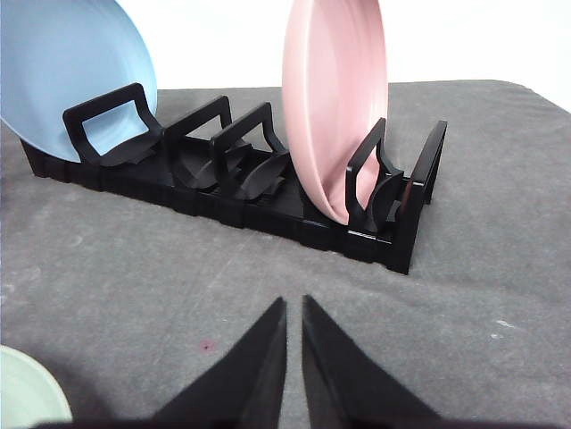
Depth estimate for the spot at pixel 9,393, please. In centimeters, please.
Answer: around 21.3 centimeters
Could you estimate how far the spot at pixel 66,290 is from the camera in centimeters?
Answer: around 29.4 centimeters
For the log: distance between the spot at pixel 353,386 and the spot at pixel 180,279 in centimeters?
Answer: around 24.7 centimeters
From where this photo was taken, how far away is the pink round plate @ 335,107 in centimeters?
Answer: around 35.6 centimeters
What is the true 3D distance from the spot at pixel 64,17 to the pink round plate @ 335,107 in centimeters?
Answer: around 30.5 centimeters
How far into the scene is the spot at pixel 409,279, counting from the camera in centimeters?
Answer: around 30.1 centimeters
